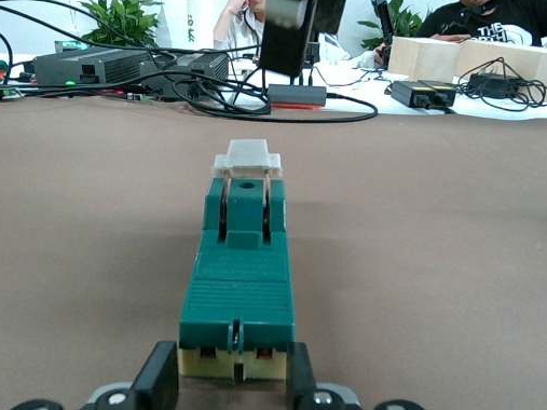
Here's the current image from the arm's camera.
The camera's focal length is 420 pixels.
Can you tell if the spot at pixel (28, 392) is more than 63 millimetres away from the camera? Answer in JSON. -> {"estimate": true}
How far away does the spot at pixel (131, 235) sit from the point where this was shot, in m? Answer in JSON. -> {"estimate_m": 0.265}
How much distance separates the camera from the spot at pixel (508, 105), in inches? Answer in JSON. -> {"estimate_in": 32.0}
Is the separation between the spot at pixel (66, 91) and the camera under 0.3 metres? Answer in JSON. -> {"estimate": false}
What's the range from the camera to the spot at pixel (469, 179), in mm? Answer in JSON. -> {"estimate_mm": 391}
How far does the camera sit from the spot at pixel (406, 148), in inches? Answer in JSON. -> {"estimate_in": 18.6}
